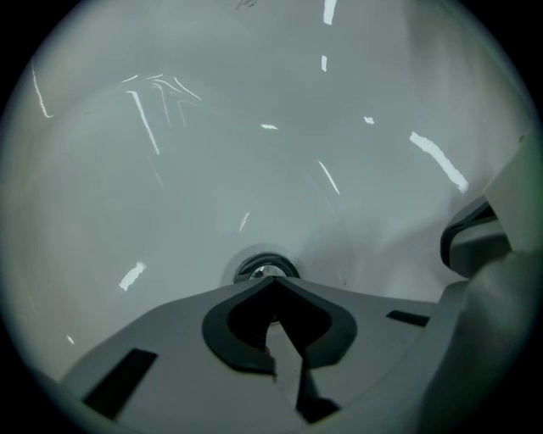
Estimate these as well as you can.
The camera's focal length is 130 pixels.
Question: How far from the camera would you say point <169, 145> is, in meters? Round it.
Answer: 0.13 m or so.

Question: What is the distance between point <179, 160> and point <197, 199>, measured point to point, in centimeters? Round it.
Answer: Straight line: 6 cm.

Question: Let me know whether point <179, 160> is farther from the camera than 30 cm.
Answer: Nope.

